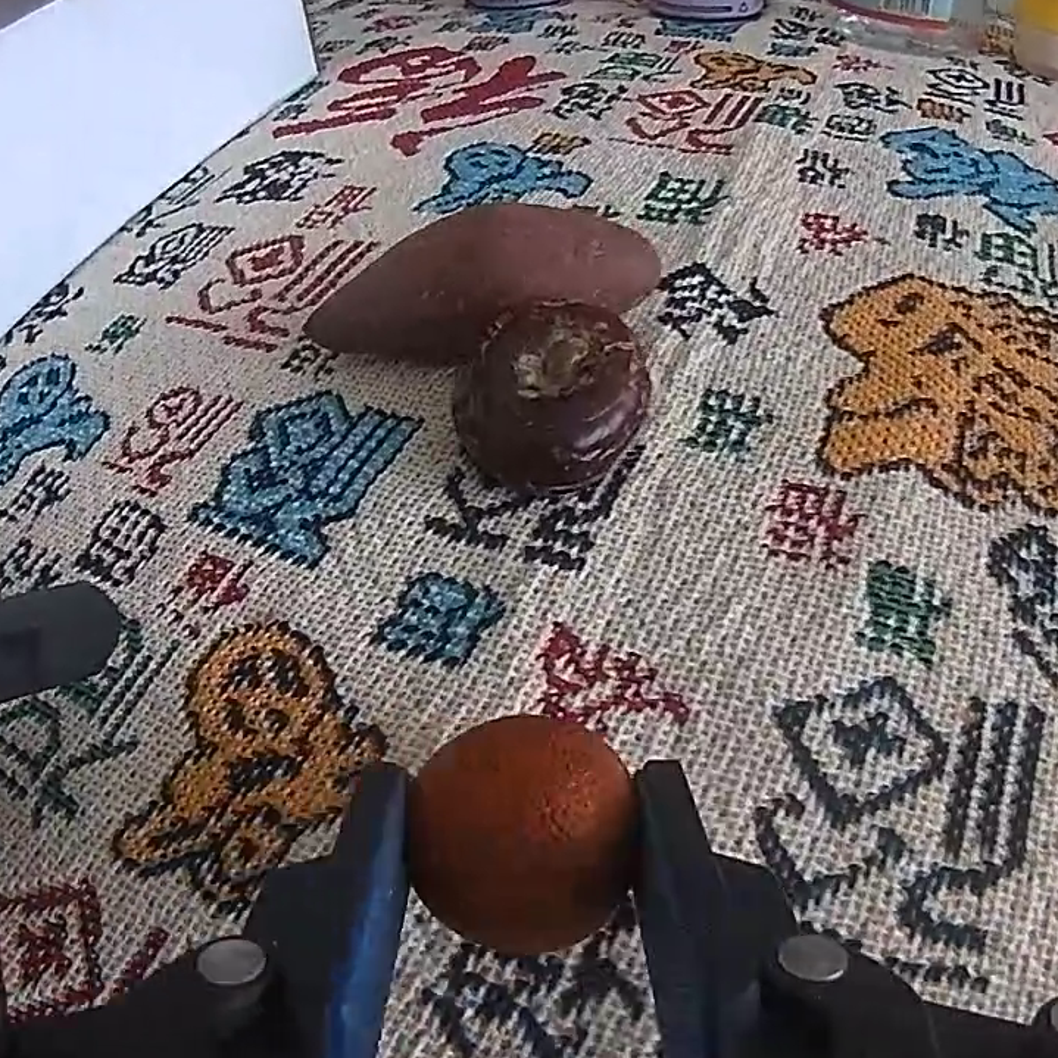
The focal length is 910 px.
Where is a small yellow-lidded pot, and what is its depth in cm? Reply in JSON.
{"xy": [1055, 28], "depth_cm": 33.8}
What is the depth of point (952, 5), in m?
0.35
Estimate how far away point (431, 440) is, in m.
0.21
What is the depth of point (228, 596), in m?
0.19
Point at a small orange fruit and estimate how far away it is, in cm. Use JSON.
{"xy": [521, 835], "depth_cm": 10.8}
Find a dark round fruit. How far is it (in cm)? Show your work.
Pixel: (551, 408)
Opposite edges: (453, 398), (649, 398)
Span in pixels = 649 - 453 = 196 px
True span ~ 4.2 cm
Distance = focal length * true span / span in pixels = 910 * 4.2 / 196 = 19.5 cm
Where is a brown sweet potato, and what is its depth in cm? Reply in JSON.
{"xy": [489, 278], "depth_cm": 20.3}
